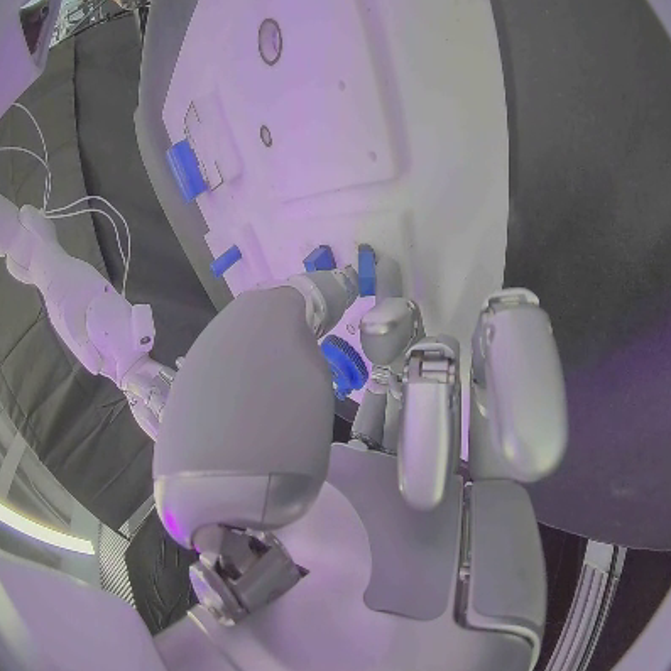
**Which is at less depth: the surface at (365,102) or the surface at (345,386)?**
The surface at (365,102) sits closer.

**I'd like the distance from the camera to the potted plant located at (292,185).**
This photo doesn't show any potted plant.

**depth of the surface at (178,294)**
The depth is 1029 millimeters.

